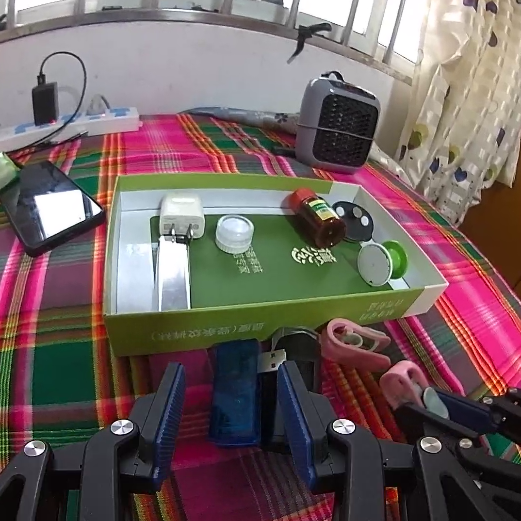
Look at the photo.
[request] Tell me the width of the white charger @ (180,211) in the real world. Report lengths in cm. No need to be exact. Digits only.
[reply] 3
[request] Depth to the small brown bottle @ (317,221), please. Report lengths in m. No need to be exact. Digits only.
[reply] 0.23
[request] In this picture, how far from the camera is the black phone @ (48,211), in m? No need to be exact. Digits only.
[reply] 0.22
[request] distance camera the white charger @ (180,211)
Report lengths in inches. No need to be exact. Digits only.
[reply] 8
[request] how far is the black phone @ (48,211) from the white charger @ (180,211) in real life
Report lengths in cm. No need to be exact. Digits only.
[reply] 12
